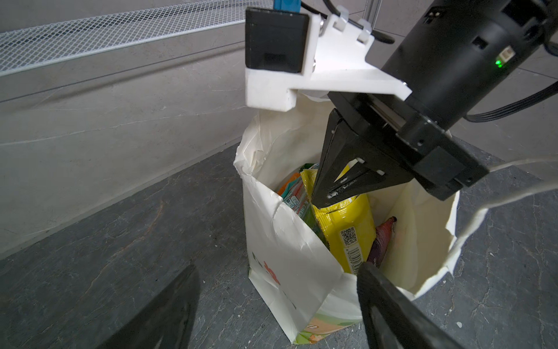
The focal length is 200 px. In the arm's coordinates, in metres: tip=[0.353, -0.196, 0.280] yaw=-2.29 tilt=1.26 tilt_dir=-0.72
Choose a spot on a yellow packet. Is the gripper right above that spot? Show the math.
Yellow packet: pixel (345, 221)
Spot straight below the gripper: (280, 343)
Error right in the image ≈ 0.071 m
Error up in the image ≈ 0.077 m
Image right, in the arm's axes = (cos(yaw), sin(yaw)) = (cos(-2.29), sin(-2.29)) = (-0.659, -0.752)
Image up, in the arm's axes = (-sin(yaw), cos(yaw)) = (0.752, -0.659)
Move = error right * image right + error up * image up = 0.071 * (-0.659, -0.752) + 0.077 * (0.752, -0.659) = (0.011, -0.104) m
Goal = tip + move = (0.353, -0.196) + (0.011, -0.104) = (0.364, -0.300) m
Length of the move = sqrt(0.011^2 + (-0.104)^2) = 0.105 m
Lined up (within 0.02 m)? 0.105 >= 0.02, so no
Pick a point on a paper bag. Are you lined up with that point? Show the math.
Paper bag: pixel (305, 287)
Spot straight below the gripper: (280, 343)
Error right in the image ≈ 0.020 m
Error up in the image ≈ 0.014 m
Image right, in the arm's axes = (cos(yaw), sin(yaw)) = (cos(-2.29), sin(-2.29)) = (-0.659, -0.752)
Image up, in the arm's axes = (-sin(yaw), cos(yaw)) = (0.752, -0.659)
Move = error right * image right + error up * image up = 0.020 * (-0.659, -0.752) + 0.014 * (0.752, -0.659) = (-0.003, -0.024) m
Goal = tip + move = (0.353, -0.196) + (-0.003, -0.024) = (0.350, -0.220) m
Length of the move = sqrt((-0.003)^2 + (-0.024)^2) = 0.024 m
Lined up (within 0.02 m)? 0.024 >= 0.02, so no
